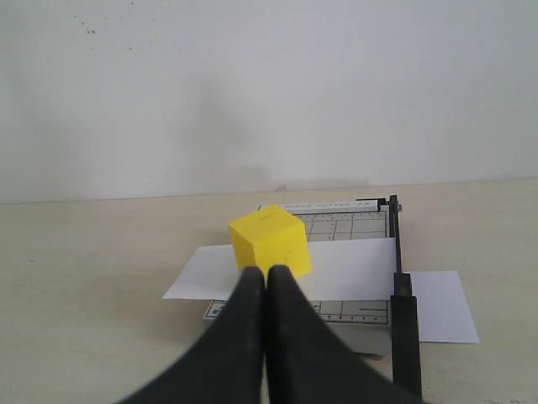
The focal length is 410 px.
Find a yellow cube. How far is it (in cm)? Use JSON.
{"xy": [269, 241], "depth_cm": 40.8}
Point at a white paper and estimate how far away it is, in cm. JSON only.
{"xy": [353, 269], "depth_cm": 44.1}
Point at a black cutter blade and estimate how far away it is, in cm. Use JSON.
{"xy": [401, 320], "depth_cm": 32.1}
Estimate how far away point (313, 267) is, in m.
0.46
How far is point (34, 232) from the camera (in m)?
0.77
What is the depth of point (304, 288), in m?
0.42
